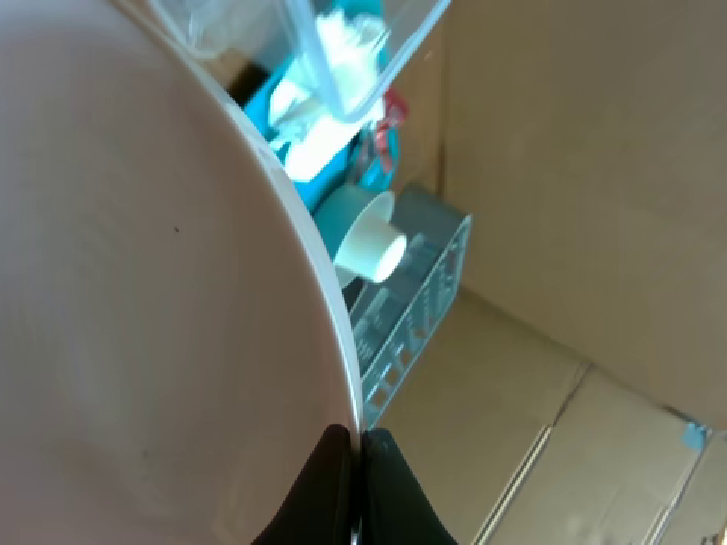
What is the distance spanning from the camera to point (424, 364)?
128.9cm

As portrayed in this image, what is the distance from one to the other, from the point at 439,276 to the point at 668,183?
0.480 metres

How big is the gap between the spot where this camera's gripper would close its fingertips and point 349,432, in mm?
7

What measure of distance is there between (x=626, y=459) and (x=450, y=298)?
1.938ft

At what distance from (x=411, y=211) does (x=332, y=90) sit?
1.742 feet

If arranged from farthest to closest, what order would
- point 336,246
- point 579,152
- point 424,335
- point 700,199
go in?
point 424,335 → point 579,152 → point 700,199 → point 336,246

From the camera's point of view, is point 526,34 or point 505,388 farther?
point 505,388

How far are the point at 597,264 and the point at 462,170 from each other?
26.6cm

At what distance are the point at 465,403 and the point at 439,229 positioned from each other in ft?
2.238

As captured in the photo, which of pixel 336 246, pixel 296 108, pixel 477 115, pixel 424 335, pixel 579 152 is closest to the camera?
pixel 296 108

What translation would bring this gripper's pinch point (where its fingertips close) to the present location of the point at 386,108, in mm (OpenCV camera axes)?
(22, -177, 332)

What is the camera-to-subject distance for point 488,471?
1.210m

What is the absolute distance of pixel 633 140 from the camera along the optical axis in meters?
0.527

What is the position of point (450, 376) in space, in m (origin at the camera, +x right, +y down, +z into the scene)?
(0.225, 0.268, 1.275)

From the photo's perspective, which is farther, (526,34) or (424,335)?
(424,335)

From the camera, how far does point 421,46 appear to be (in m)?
0.516

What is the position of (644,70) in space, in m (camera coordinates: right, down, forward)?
(0.256, -0.184, 0.447)

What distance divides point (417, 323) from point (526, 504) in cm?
53.2

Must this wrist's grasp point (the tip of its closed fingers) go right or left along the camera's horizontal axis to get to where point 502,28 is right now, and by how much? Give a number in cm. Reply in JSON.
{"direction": "right", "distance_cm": 14.5}

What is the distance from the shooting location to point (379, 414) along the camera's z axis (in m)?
1.115

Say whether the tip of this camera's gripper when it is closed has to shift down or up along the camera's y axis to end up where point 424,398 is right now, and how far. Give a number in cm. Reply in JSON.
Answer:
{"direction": "down", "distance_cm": 29.1}

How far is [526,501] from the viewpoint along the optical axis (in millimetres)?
1194

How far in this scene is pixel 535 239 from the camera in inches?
33.84

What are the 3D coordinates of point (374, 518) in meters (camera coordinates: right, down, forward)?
(0.001, 0.031, 0.062)

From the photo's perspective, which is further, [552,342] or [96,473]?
[552,342]

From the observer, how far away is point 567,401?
1232 mm

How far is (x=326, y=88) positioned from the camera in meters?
0.205
